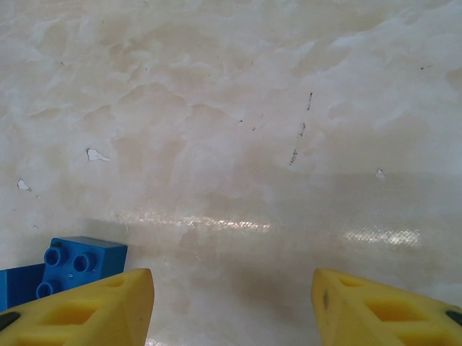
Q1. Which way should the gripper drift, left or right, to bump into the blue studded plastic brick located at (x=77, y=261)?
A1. left

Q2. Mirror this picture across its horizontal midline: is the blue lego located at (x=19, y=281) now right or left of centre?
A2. left

